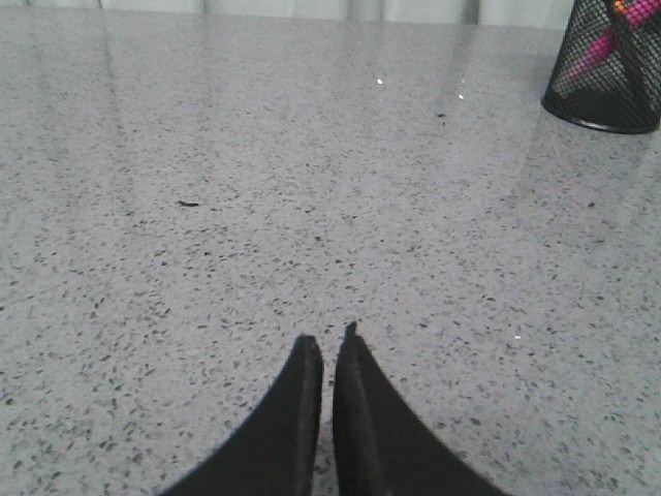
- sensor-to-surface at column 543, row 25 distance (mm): 590
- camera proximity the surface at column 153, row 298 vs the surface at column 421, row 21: surface at column 153, row 298
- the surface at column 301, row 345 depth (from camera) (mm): 105
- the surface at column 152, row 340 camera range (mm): 175
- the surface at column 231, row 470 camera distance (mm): 65
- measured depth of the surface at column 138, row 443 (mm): 145
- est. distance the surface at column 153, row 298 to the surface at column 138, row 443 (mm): 60
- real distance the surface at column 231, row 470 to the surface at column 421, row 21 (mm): 594
